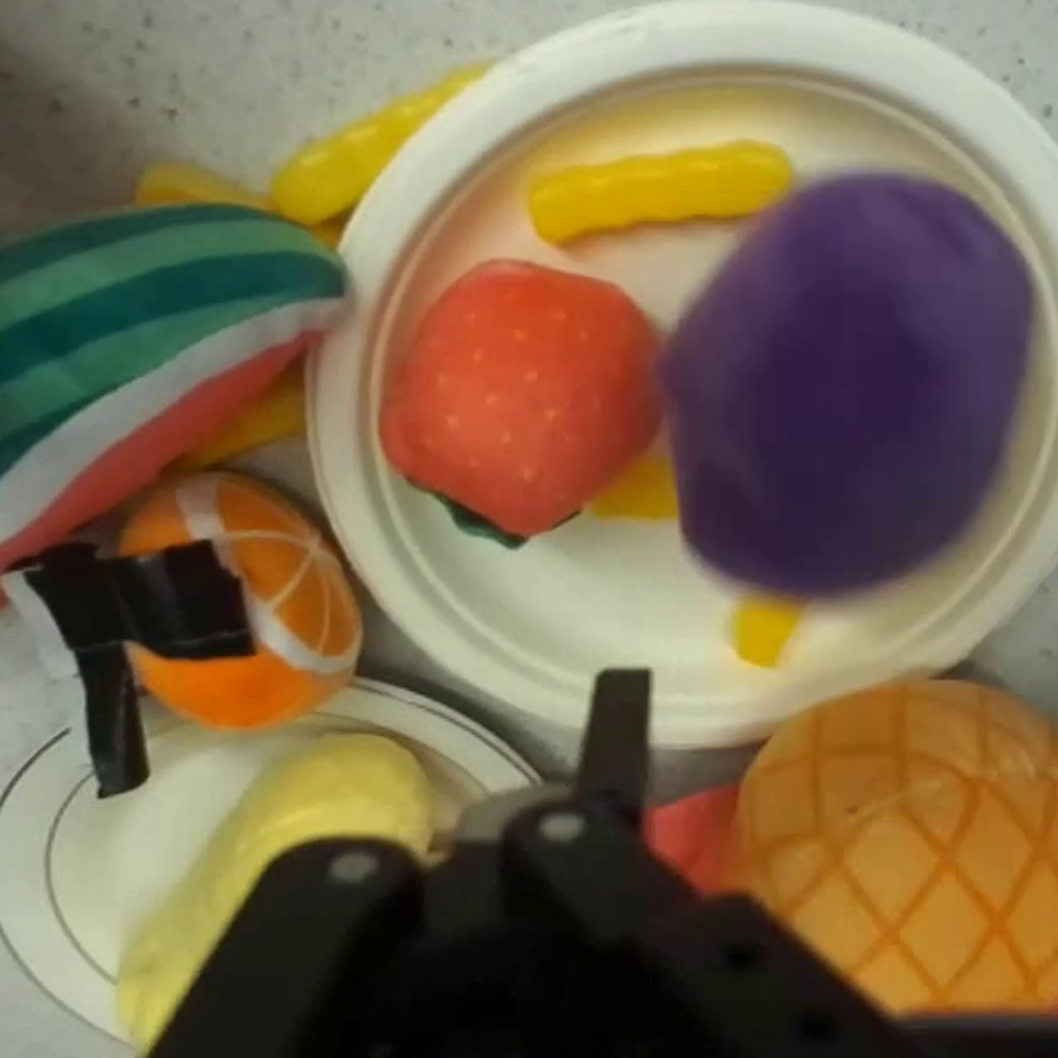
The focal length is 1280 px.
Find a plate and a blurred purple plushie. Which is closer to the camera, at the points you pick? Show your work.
Plate: pixel (609, 622), depth: about 31.6 cm
Blurred purple plushie: pixel (850, 385), depth: about 24.9 cm
Depths: 24.9 < 31.6
Closer to the camera: blurred purple plushie
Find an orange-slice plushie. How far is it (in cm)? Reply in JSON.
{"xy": [303, 595], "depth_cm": 26.4}
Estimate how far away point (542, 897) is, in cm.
11.2
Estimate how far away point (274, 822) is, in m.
0.29
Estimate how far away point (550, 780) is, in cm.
34.3
